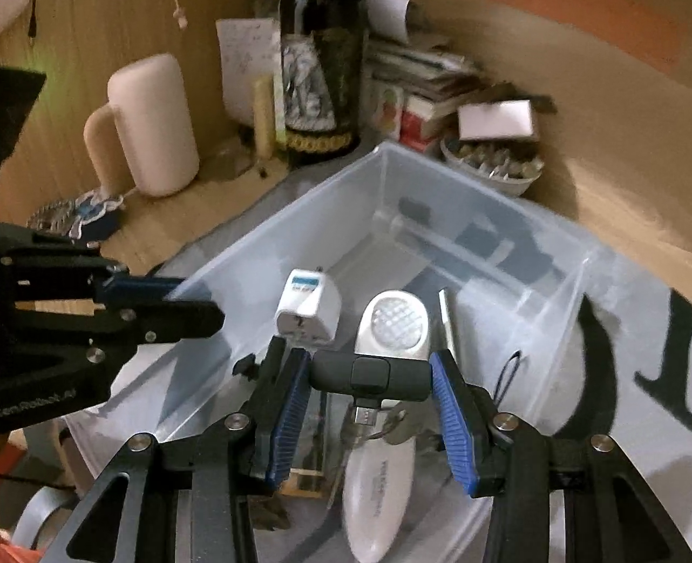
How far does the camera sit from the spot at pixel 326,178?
~29.3 centimetres
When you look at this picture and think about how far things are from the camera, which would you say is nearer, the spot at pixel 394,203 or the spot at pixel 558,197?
The spot at pixel 394,203
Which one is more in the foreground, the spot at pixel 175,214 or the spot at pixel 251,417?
The spot at pixel 251,417
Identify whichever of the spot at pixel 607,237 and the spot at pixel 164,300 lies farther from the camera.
The spot at pixel 607,237
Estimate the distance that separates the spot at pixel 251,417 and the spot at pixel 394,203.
~20.6 centimetres
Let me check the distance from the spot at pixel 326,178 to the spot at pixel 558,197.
~26.1 centimetres
